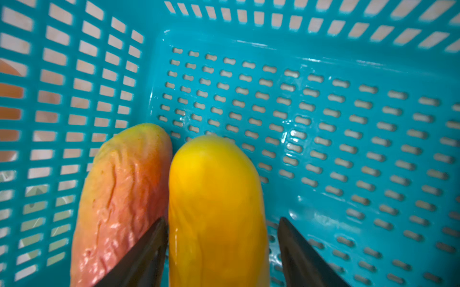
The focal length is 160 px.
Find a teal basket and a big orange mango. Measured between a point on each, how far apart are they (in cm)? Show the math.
Teal basket: pixel (324, 83), depth ≈ 10.2 cm
Big orange mango: pixel (218, 227), depth ≈ 6.8 cm
Offset in the image plane ≈ 9.5 cm
Depth offset = 10.2 - 6.8 = 3.4 cm
Straight-line distance = sqrt(offset in the image plane^2 + depth offset^2) = sqrt(9.5^2 + 3.4^2) = 10.1 cm
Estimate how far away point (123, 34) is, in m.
0.111
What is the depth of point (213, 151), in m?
0.075
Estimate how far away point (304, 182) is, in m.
0.108
